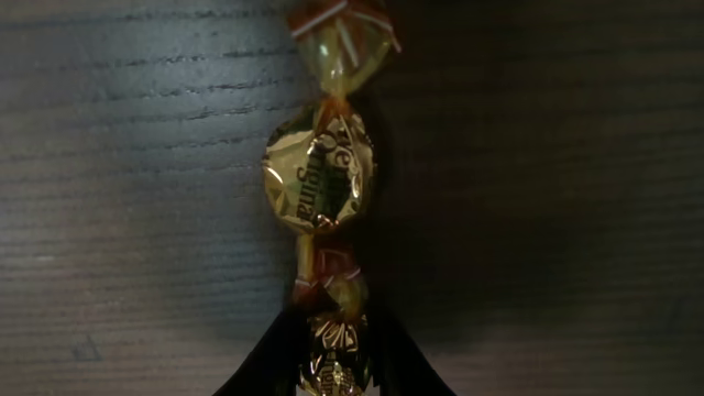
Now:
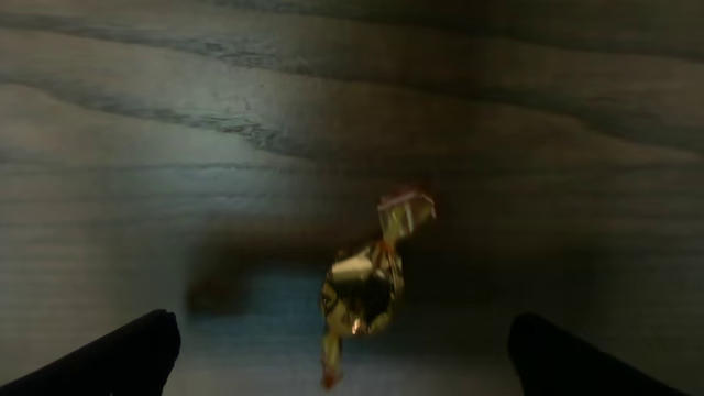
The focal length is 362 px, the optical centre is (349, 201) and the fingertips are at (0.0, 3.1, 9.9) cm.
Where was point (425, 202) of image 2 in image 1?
[380, 31]
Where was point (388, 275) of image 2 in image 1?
[343, 140]
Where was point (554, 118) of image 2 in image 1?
out of view
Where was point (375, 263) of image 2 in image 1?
[319, 128]
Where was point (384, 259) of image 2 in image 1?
[333, 120]
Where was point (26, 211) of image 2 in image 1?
out of view
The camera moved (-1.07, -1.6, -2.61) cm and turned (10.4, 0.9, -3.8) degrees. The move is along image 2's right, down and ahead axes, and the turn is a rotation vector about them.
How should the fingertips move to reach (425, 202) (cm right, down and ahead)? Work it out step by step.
In image 1: (380, 31)
Lens distortion: small
With the camera's turn undone = (380, 31) rotated by (-10.4, -0.9, 3.8) degrees = (381, 108)
Parallax in y = 108 − 202 = -94 px
Pixels from centre = 108 − 201 = -93 px
Depth = (focal length × move down − pixels from centre × move ahead) / parallax = (362 × (-1.6) − (-93) × (-2.61)) / (-94) = (-579.2 − 242.73) / (-94) = -821.93 / (-94) = 8.7 cm
Right of the camera = (x − centre x) × depth / focal length = (425 − 349) × 8.7 / 362 = 1.8 cm
Down from the camera = (y − centre y) × depth / focal length = (202 − 201) × 8.7 / 362 = 0.0 cm
Offset = (right, down, depth) − fingertips = (1.8, 0.0, 8.7) − (0.0, 3.1, 9.9) = (1.8, -3.1, -1.2) cm
Is that point where the fingertips would close? no
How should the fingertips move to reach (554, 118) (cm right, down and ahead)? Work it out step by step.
In image 1: out of view, so can't triangulate
Depth ≈ 9.2 cm
Right of the camera = (x − centre x) × depth / focal length = (554 − 349) × 9.2 / 362 = 5.2 cm
Down from the camera = (y − centre y) × depth / focal length = (118 − 201) × 9.2 / 362 = -2.1 cm
Offset = (right, down, depth) − fingertips = (5.2, -2.1, 9.2) − (0.0, 3.1, 9.9) = (5.2, -5.2, -0.7) cm
Is that point where the fingertips would close? no
